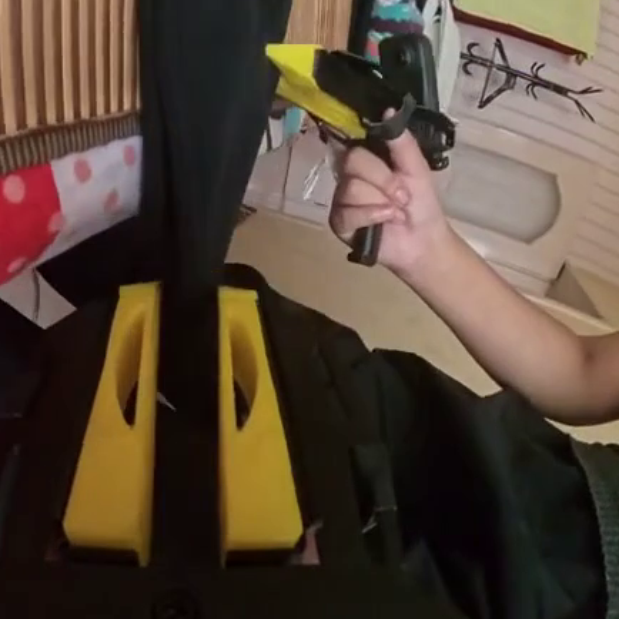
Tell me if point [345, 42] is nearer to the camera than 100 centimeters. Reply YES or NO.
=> YES
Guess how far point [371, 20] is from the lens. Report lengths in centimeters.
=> Point [371, 20] sits about 81.2 centimeters away.
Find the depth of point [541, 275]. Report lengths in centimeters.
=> Around 425.0 centimeters.
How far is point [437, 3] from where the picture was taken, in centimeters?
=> It's roughly 105.8 centimeters from the lens.
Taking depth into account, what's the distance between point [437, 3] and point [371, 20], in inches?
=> Around 18.4 inches, point to point.
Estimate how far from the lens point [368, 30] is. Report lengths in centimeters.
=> 82.1 centimeters.
